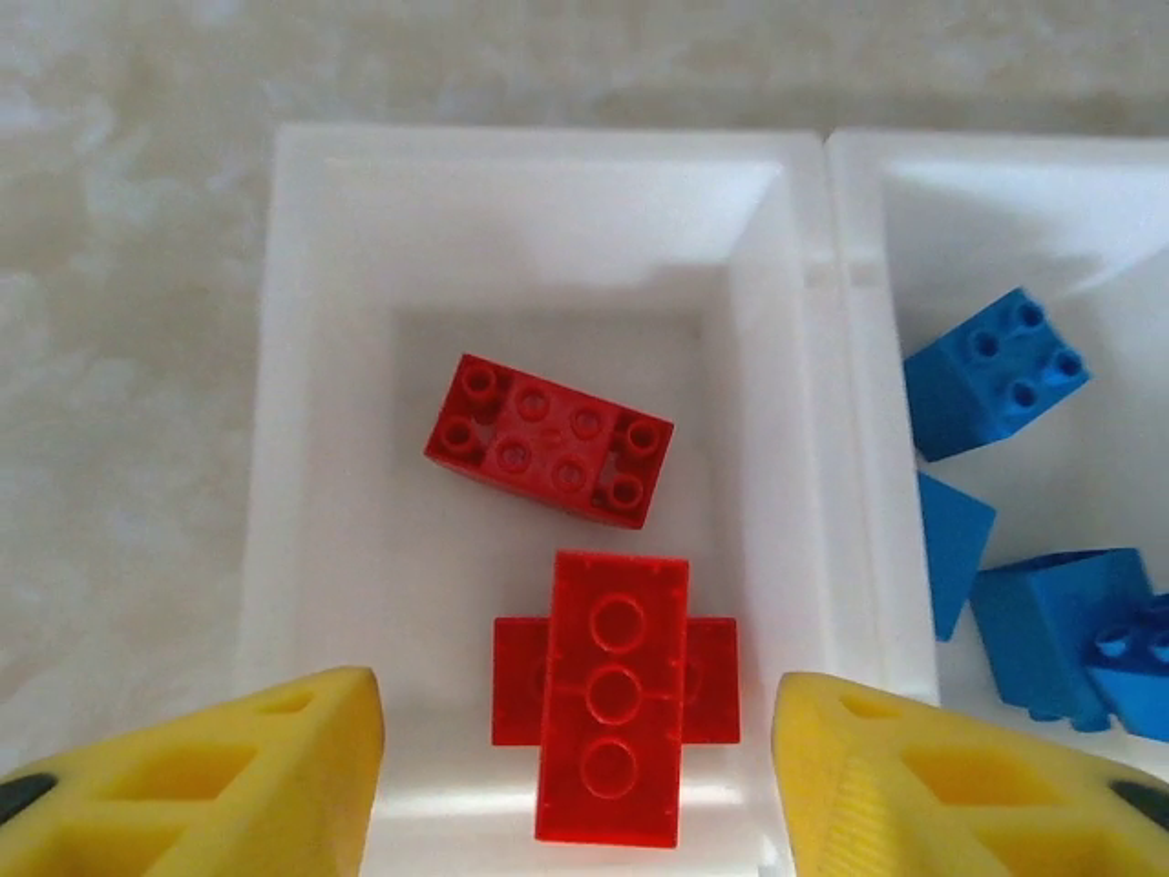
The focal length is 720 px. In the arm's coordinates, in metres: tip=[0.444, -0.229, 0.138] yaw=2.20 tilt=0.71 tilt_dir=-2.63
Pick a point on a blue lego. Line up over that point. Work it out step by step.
Blue lego: pixel (1000, 366)
Where the gripper would land: (545, 673)
Offset right in the picture: about 0.120 m
Offset up in the picture: about 0.078 m
Picture right, in the arm's axes = (cos(yaw), sin(yaw)) = (cos(2.20), sin(2.20)) = (-0.589, 0.808)
Picture up, in the arm's axes = (-sin(yaw), cos(yaw)) = (-0.808, -0.589)
Move = offset right * picture right + offset up * picture up = 0.120 * (-0.589, 0.808) + 0.078 * (-0.808, -0.589) = (-0.134, 0.051) m
New position = tip + move = (0.444, -0.229) + (-0.134, 0.051) = (0.310, -0.178) m
Distance to move = sqrt((-0.134)^2 + 0.051^2) = 0.143 m
Lined up before moving (within 0.02 m)? 0.143 >= 0.02, so no
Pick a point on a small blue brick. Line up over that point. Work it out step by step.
Small blue brick: pixel (956, 519)
Where the gripper would land: (545, 673)
Offset right in the picture: about 0.108 m
Offset up in the picture: about 0.038 m
Picture right, in the arm's axes = (cos(yaw), sin(yaw)) = (cos(2.20), sin(2.20)) = (-0.589, 0.808)
Picture up, in the arm's axes = (-sin(yaw), cos(yaw)) = (-0.808, -0.589)
Move = offset right * picture right + offset up * picture up = 0.108 * (-0.589, 0.808) + 0.038 * (-0.808, -0.589) = (-0.094, 0.065) m
New position = tip + move = (0.444, -0.229) + (-0.094, 0.065) = (0.350, -0.164) m
Distance to move = sqrt((-0.094)^2 + 0.065^2) = 0.114 m
Lined up before moving (within 0.02 m)? 0.114 >= 0.02, so no
